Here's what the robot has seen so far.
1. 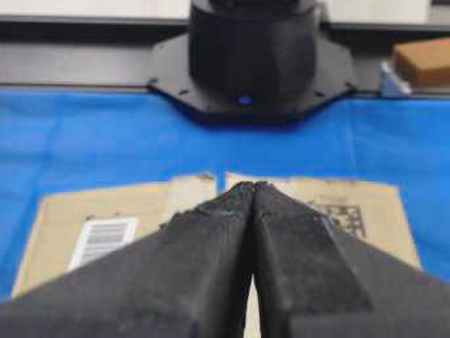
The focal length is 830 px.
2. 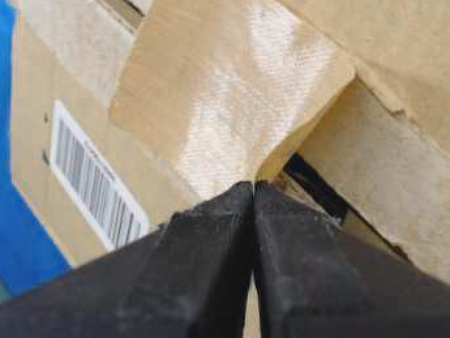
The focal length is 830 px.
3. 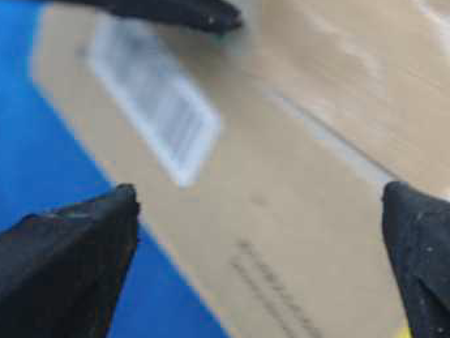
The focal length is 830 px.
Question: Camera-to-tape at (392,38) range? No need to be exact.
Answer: In this image, the depth of the tape at (392,38) is roughly 187 mm.

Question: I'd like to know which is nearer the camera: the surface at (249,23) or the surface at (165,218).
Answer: Measured from the camera, the closer of the surface at (249,23) and the surface at (165,218) is the surface at (249,23).

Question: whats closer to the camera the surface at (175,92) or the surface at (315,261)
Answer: The surface at (175,92) and the surface at (315,261) differ in depth, and the closer of them is the surface at (315,261).

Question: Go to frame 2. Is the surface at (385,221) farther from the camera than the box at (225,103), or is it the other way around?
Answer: Comparing the box at (225,103) and the surface at (385,221), the more distant object is the box at (225,103).

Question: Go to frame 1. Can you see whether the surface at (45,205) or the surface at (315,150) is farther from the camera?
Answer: Measured from the camera, the farther of the surface at (45,205) and the surface at (315,150) is the surface at (315,150).

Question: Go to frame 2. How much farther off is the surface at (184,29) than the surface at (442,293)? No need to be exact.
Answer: Seen from the camera, the surface at (184,29) lies further off than the surface at (442,293) by about 105 mm.

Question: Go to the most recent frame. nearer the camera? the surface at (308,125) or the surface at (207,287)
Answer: From the camera's viewpoint, the closer of the surface at (308,125) and the surface at (207,287) is the surface at (308,125).

